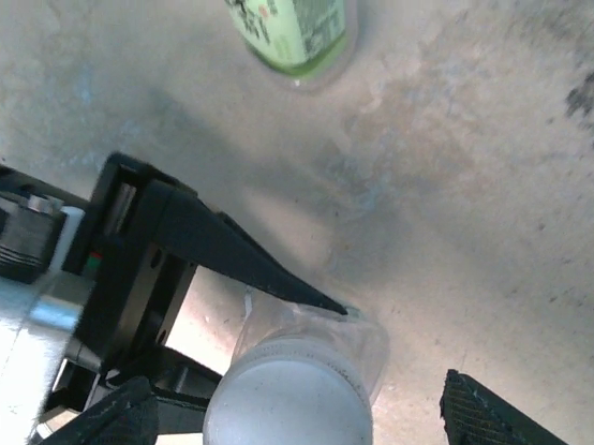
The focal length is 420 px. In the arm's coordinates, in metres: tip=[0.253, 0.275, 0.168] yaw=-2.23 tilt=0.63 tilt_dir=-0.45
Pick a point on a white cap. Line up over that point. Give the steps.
White cap: at (287, 435)
Where the gripper would land: (299, 398)
Error right in the image ≈ -0.003 m
Error up in the image ≈ -0.007 m
Image right, in the arm's axes = (cos(yaw), sin(yaw)) = (cos(-2.23), sin(-2.23)) = (-0.612, -0.790)
Image up, in the arm's axes = (-sin(yaw), cos(yaw)) = (0.790, -0.612)
Move = error right * image right + error up * image up = -0.003 * (-0.612, -0.790) + (-0.007) * (0.790, -0.612) = (-0.004, 0.007) m
Goal = tip + move = (0.253, 0.275) + (-0.004, 0.007) = (0.249, 0.282) m
Distance to move = sqrt((-0.004)^2 + 0.007^2) = 0.008 m
Lined up to begin with (within 0.02 m)? 0.008 < 0.02, so yes
